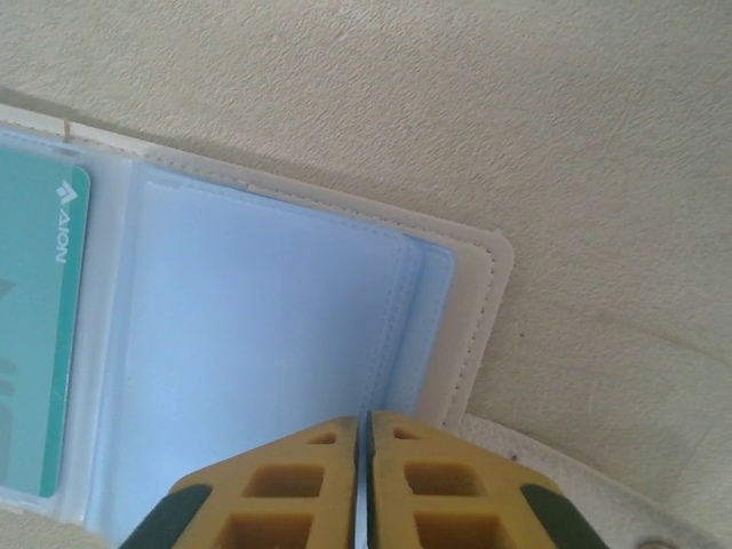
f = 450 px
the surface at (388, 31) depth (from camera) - 4 in
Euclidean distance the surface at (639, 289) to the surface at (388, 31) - 3 in
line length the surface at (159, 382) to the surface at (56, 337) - 1 in
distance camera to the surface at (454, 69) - 4 in
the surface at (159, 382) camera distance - 4 in
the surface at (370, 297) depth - 4 in
